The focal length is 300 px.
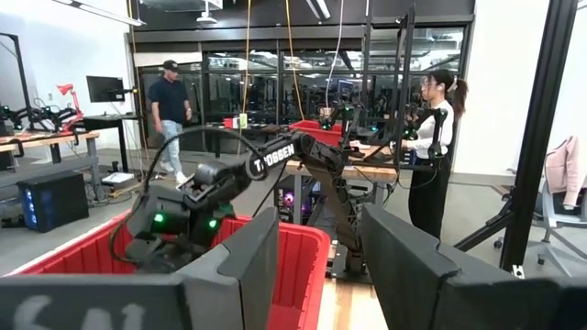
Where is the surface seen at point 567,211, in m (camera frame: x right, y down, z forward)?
(2.026, 0.323, 2.187)

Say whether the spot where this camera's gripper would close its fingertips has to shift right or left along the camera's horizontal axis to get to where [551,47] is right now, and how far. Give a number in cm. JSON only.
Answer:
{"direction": "right", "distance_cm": 50.8}

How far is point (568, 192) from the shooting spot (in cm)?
209.4

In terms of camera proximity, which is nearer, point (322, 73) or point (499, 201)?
point (499, 201)

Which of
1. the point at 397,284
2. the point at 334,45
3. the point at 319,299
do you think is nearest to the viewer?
the point at 397,284

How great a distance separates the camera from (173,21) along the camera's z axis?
17.834ft

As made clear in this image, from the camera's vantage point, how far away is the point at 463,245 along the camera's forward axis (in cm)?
73.1

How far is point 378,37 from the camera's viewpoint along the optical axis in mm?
5289

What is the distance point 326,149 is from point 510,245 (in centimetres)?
51.1

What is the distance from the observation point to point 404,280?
73 mm

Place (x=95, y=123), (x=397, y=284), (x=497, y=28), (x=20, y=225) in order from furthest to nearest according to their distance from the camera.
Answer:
(x=497, y=28) → (x=95, y=123) → (x=20, y=225) → (x=397, y=284)

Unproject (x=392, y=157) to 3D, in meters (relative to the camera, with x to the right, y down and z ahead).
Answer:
(0.786, -0.088, 2.414)

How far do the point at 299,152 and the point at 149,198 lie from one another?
278mm

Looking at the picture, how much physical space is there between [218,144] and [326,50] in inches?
105.08

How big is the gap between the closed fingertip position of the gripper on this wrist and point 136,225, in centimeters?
39.2

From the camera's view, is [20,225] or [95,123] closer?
[20,225]

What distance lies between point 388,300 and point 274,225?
0.126 ft

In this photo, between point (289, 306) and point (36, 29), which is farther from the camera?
point (36, 29)

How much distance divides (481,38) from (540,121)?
16.505 feet

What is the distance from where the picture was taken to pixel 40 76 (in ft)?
13.17

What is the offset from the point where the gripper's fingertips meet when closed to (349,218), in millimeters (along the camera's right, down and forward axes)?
(122, 104, 614)

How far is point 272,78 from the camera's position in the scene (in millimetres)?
5558

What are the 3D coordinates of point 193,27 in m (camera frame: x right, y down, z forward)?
(-1.877, -2.610, 5.454)

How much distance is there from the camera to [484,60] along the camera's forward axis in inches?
182.14

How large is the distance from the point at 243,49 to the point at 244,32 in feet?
0.95

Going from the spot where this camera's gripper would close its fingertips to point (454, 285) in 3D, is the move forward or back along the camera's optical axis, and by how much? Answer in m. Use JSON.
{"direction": "back", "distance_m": 0.055}

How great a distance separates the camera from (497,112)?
467.1cm
